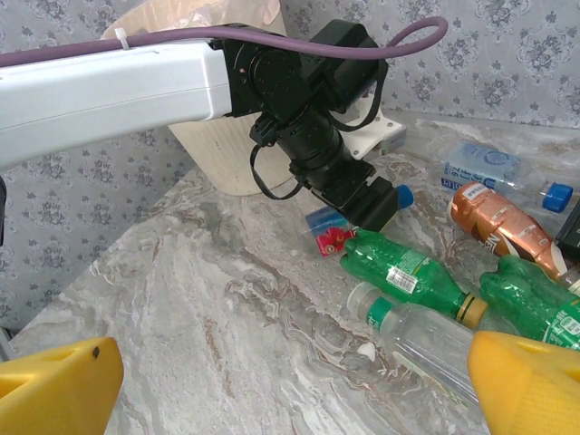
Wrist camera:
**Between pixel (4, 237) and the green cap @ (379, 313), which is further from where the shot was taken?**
pixel (4, 237)

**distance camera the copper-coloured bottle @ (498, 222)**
381 mm

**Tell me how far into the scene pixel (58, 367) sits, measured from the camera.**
73 mm

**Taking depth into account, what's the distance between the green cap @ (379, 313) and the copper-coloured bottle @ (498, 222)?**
165 mm

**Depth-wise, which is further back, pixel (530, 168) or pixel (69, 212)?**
pixel (69, 212)

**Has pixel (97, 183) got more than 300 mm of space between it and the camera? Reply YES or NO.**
YES

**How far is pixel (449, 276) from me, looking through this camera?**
372 mm

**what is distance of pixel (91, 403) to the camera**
82 mm

